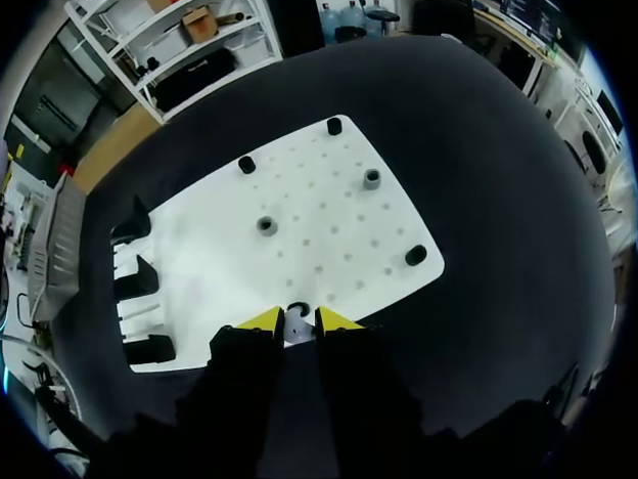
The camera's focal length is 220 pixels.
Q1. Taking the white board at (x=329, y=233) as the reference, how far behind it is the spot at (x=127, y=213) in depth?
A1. 1.9 inches

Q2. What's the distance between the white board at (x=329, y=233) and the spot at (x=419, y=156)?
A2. 4.1 inches

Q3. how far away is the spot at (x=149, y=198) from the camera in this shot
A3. 7.5 inches

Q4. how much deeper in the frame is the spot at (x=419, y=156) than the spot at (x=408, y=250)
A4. 1.0 inches

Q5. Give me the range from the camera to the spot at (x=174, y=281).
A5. 5.9 inches

